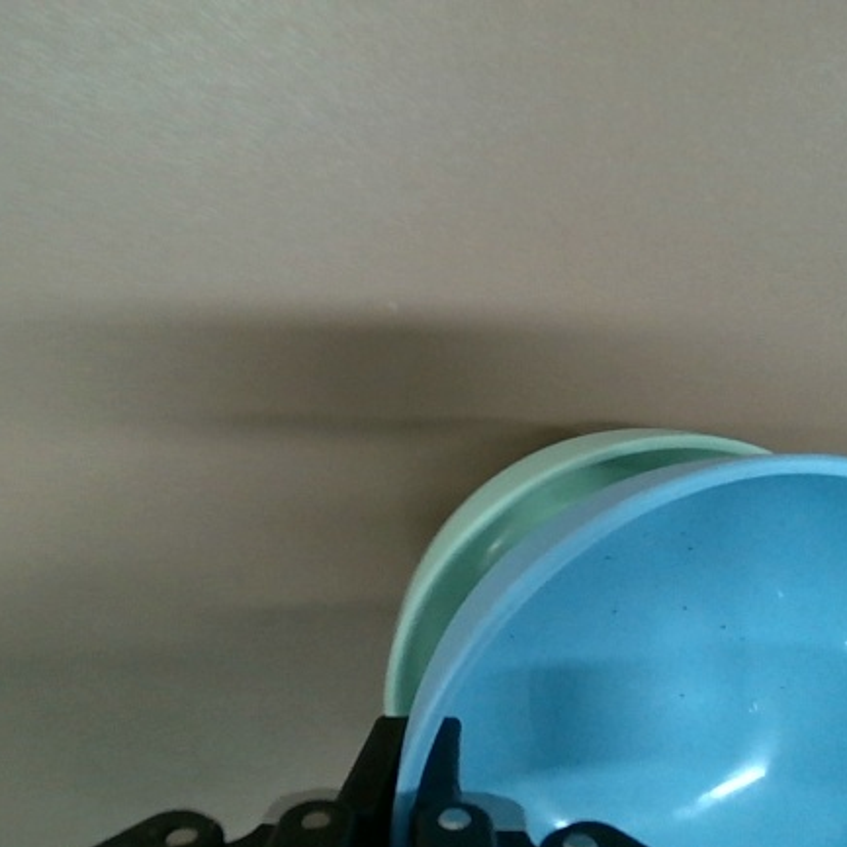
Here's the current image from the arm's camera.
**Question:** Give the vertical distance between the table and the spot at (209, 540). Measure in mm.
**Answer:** Its height is 0 mm.

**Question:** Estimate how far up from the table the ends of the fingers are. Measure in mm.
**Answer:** I'd estimate 75 mm.

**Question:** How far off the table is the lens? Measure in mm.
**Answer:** The camera is at 207 mm.

